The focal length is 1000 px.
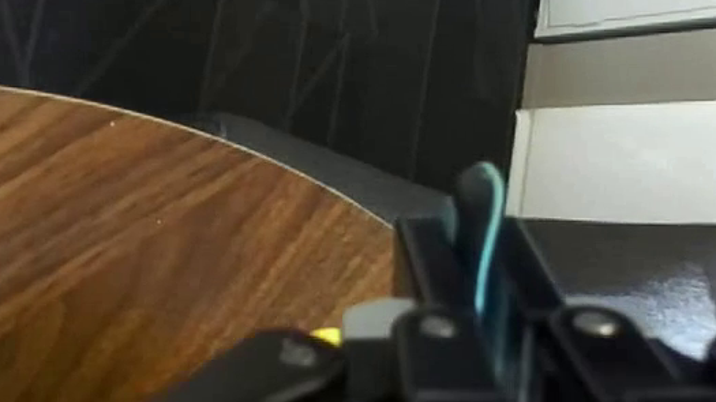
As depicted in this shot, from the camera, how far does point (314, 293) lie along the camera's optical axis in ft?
1.05

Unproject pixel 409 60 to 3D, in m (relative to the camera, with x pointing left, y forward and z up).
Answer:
(-0.102, 2.008, 0.283)

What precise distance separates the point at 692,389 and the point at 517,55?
7.259 ft

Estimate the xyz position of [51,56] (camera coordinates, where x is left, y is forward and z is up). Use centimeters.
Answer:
(44.9, 142.6, 21.1)

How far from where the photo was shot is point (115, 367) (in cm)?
26.7

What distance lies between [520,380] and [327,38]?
173.1 cm

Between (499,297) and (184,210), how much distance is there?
15.2 cm

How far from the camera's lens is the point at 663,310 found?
1.46m

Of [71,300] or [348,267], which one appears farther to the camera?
[348,267]

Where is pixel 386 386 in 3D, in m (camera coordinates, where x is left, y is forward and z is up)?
(-0.003, 0.125, -0.023)

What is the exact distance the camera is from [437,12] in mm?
2060

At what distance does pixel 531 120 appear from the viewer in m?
2.21

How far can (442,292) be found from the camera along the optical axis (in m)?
0.14

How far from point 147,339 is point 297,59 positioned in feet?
5.06

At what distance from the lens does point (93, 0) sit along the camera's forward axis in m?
1.47

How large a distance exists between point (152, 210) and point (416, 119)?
1.78m

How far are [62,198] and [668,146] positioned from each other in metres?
1.87

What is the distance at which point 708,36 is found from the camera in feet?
6.76

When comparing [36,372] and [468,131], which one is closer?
[36,372]

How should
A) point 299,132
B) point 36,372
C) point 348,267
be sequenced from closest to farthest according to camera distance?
1. point 36,372
2. point 348,267
3. point 299,132

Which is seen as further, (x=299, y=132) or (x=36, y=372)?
(x=299, y=132)

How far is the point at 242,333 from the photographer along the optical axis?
0.30 meters

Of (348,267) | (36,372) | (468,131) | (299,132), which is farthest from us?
(468,131)
